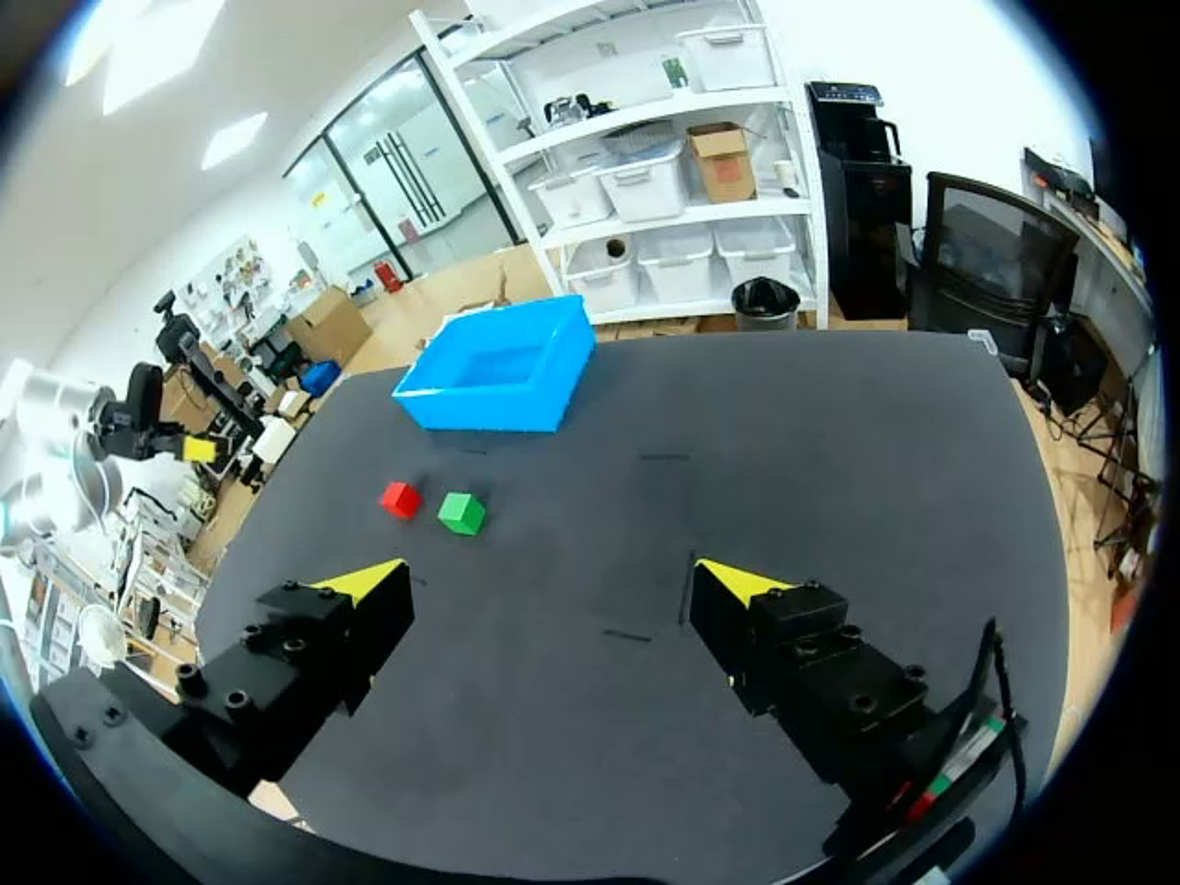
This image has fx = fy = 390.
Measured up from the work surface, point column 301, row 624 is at 22.6 cm.
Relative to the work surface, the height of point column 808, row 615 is 18.5 cm.
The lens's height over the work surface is 27.5 cm.
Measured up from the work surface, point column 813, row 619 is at 18.3 cm.
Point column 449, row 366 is 2.7 cm above the work surface.
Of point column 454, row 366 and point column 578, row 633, point column 454, row 366 is higher.
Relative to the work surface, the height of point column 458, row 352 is 2.9 cm.
